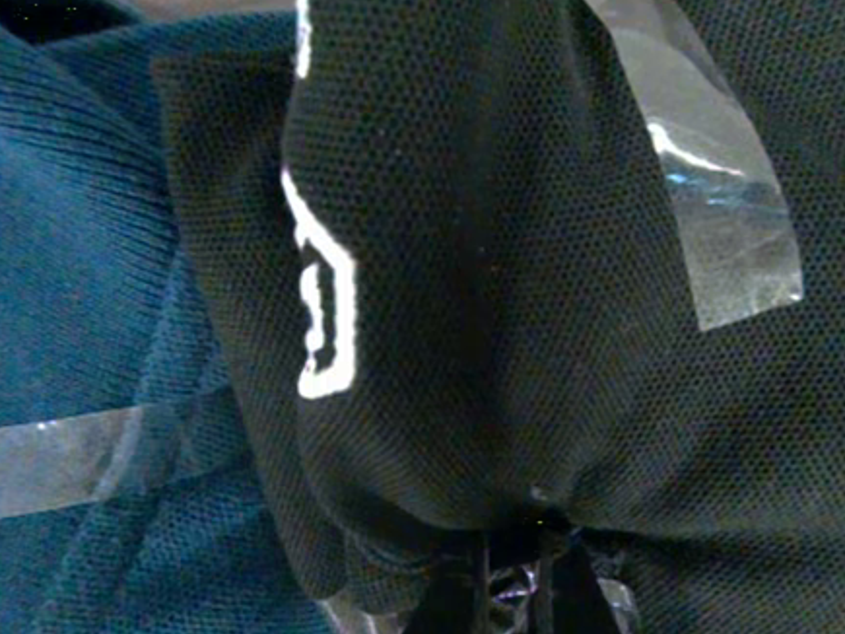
Sliding the black garment at 826,457 over to the blue garment at 39,325 would move it in the image in this vertical direction: up.
The blue garment at 39,325, compared to the black garment at 826,457, appears on the left side in the image.
